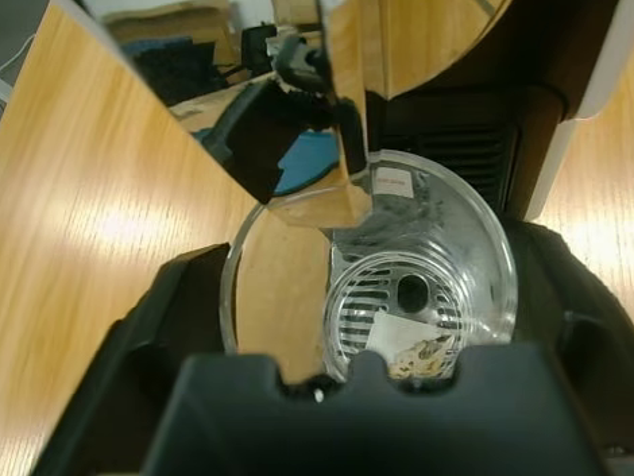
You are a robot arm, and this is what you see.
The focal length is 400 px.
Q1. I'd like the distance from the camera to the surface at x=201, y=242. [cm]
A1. 25.5 cm

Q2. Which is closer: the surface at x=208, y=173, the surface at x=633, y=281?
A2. The surface at x=633, y=281

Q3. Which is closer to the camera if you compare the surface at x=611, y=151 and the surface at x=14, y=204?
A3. The surface at x=611, y=151

